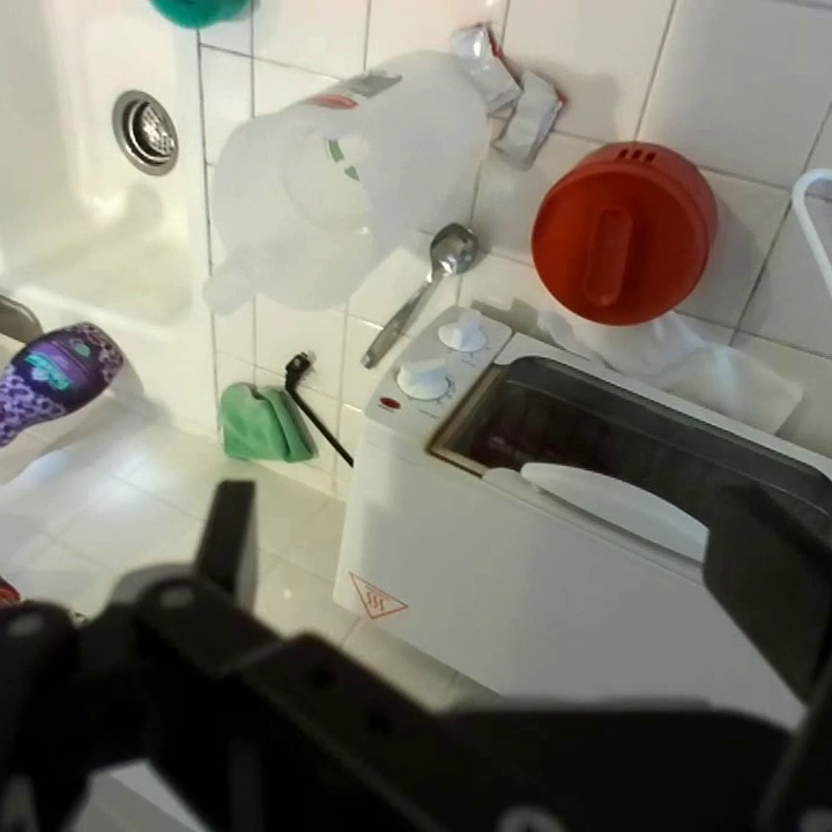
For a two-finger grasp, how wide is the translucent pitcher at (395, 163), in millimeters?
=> Approx. 116 millimeters
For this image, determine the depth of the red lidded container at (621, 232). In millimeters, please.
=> Approx. 579 millimeters
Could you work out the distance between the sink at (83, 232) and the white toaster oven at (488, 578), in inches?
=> Approx. 32.8 inches
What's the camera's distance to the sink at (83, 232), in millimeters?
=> Approx. 1210 millimeters
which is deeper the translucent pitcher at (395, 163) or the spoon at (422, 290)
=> The spoon
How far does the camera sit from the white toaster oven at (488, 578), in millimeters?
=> Approx. 642 millimeters
